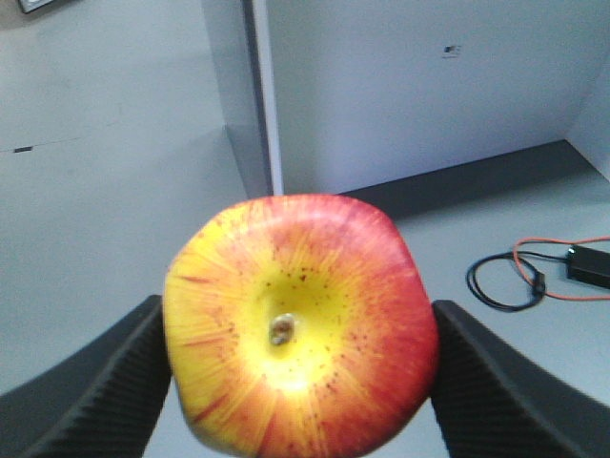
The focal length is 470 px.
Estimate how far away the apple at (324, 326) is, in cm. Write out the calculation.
Physical size ≈ 6.0 cm
Edges: (165, 326), (436, 326)
Size in the image = 436 - 165 = 271 px
Depth = focal length * physical size / size in the image = 470 * 6.0 / 271 = 10.4 cm
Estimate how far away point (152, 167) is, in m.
1.622
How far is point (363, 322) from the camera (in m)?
0.100
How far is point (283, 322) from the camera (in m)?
0.102
